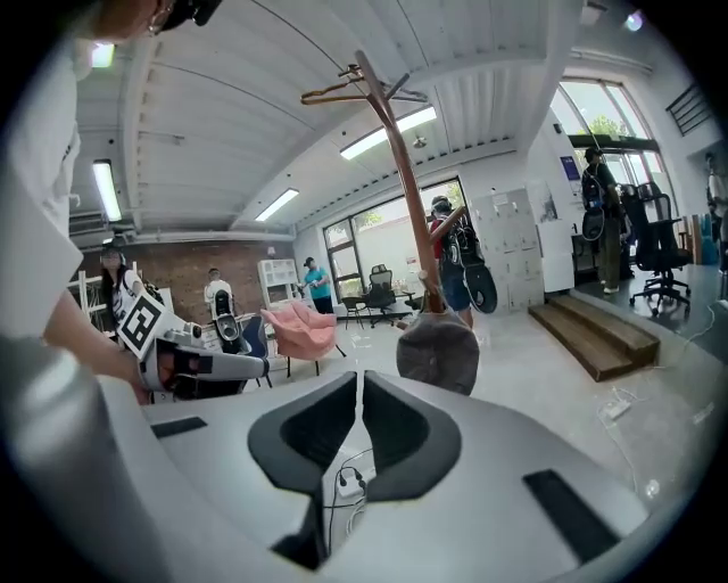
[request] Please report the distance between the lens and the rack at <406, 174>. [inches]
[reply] roughly 12.8 inches
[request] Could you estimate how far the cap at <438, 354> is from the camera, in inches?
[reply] roughly 11.3 inches
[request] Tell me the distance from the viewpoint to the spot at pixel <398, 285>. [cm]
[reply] roughly 346.0 centimeters
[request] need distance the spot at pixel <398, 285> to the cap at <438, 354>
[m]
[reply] roughly 3.226 meters
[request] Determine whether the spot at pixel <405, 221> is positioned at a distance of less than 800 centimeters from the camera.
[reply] yes
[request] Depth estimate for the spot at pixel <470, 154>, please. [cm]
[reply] roughly 236.7 centimeters
